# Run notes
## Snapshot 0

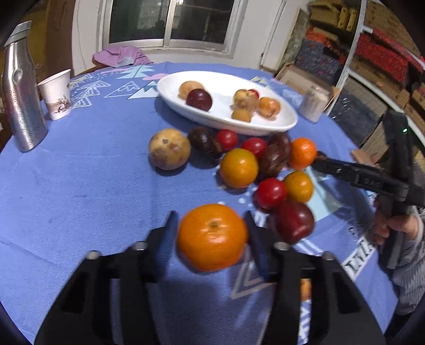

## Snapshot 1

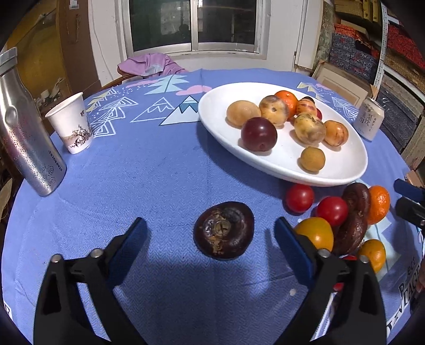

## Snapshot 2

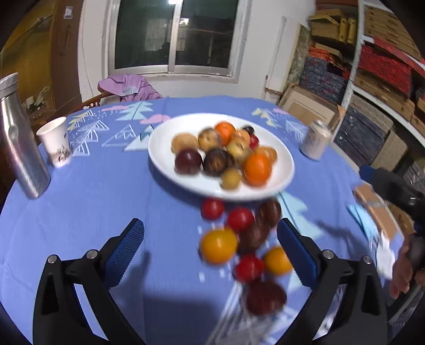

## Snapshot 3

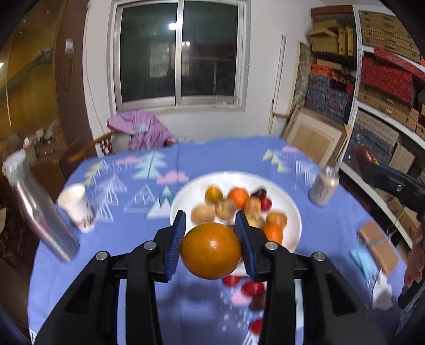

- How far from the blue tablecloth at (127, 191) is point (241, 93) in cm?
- They're about 136.0 cm apart.
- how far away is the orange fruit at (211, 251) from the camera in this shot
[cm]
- The camera is 8.3 cm from the orange fruit at (211, 251).
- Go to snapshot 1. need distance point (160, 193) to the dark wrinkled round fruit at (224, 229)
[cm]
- About 7.9 cm.
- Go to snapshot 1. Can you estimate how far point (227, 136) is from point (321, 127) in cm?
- Roughly 12.4 cm in a straight line.
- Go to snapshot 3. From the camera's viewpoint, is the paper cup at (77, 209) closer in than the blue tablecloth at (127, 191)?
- Yep
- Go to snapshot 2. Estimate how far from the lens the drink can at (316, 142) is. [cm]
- The depth is 32.5 cm.
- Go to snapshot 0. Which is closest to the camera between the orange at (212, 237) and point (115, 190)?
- The orange at (212, 237), I think.
